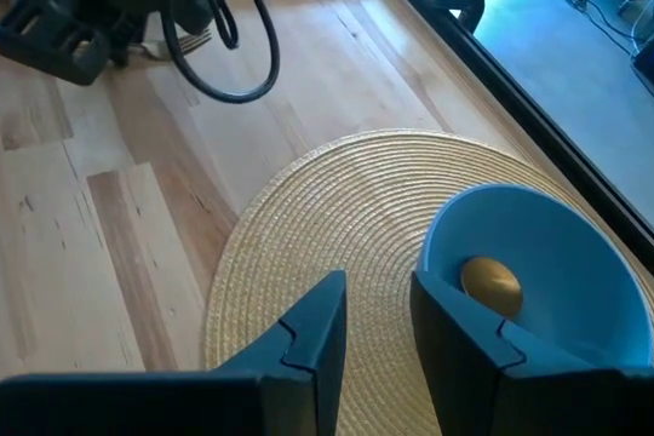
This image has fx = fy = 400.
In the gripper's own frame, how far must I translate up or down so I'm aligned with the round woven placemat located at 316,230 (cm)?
6 down
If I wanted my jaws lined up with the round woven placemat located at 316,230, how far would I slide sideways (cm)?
3 left
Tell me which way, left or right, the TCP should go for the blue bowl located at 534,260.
right
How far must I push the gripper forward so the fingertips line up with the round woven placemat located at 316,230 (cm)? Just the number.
19
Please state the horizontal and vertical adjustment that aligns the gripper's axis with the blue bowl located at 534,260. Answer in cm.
13 right and 8 down
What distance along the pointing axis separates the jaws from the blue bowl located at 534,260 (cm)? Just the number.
18
